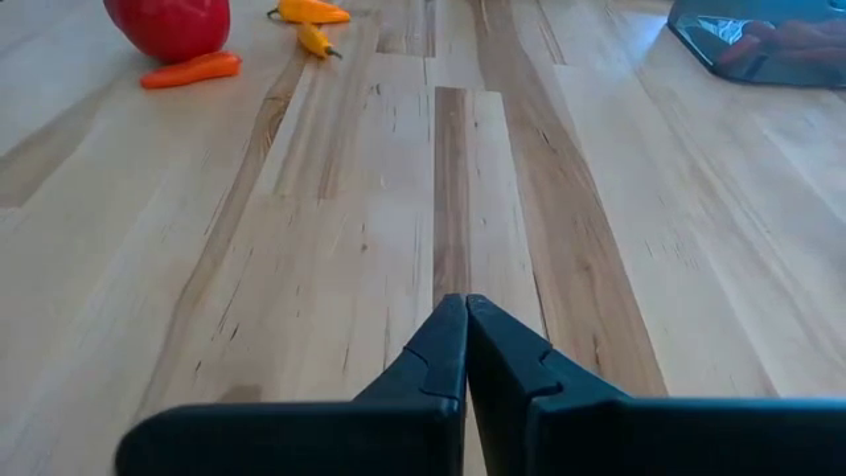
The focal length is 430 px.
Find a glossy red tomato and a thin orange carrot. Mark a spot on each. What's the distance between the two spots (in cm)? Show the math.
Glossy red tomato: pixel (175, 28), depth ≈ 24.0 cm
Thin orange carrot: pixel (216, 65), depth ≈ 26.0 cm
Offset in the image plane ≈ 1.9 cm
Depth offset = 26.0 − 24.0 = 2.0 cm
Distance = √(offset in the image plane² + depth offset²) = √(1.9² + 2.0²) = 2.8 cm
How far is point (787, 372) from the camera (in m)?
0.17
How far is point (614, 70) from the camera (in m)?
0.32
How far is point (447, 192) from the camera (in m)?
0.22
